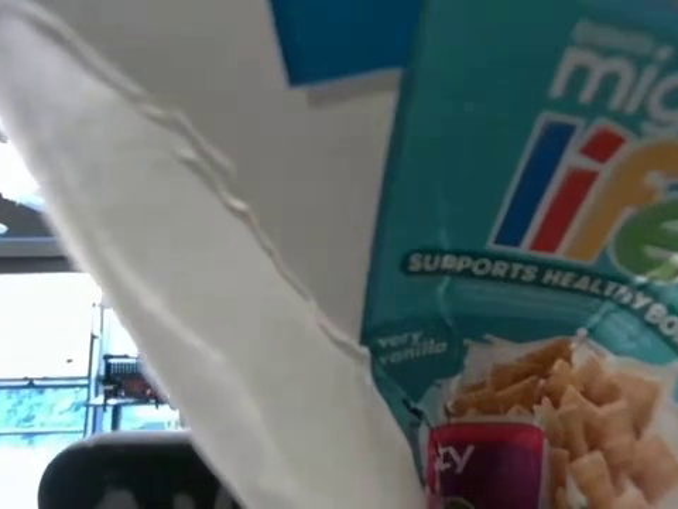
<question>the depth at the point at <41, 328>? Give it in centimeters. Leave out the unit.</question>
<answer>465.5</answer>
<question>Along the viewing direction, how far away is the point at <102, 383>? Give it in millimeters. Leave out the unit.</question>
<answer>4391</answer>
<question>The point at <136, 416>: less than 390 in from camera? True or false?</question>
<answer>true</answer>
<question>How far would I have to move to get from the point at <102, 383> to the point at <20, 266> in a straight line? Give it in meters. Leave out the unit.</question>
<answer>1.407</answer>
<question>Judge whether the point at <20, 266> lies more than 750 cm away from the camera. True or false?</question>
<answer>false</answer>
